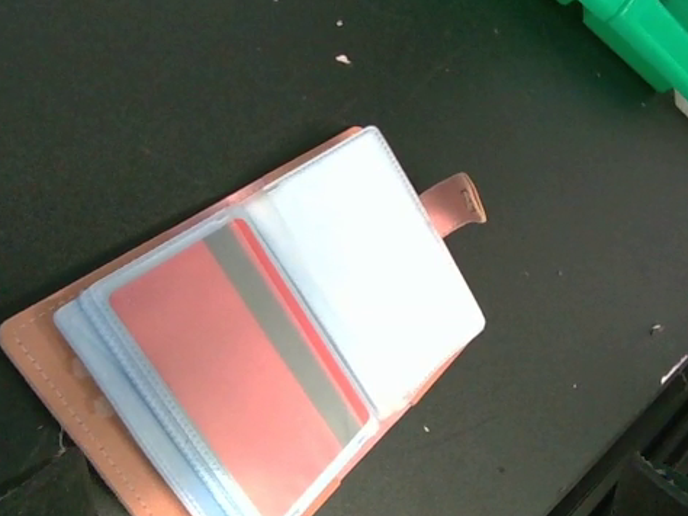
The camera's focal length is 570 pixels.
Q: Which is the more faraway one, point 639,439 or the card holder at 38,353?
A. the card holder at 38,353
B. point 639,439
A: B
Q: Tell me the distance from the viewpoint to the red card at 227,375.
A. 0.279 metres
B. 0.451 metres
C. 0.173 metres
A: C
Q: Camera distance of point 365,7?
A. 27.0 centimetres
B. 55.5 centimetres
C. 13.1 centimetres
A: A
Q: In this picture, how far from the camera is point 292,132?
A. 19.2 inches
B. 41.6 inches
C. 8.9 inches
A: C
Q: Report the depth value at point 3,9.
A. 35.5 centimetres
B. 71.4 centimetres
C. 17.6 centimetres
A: C
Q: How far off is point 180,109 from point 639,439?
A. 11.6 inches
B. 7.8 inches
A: A
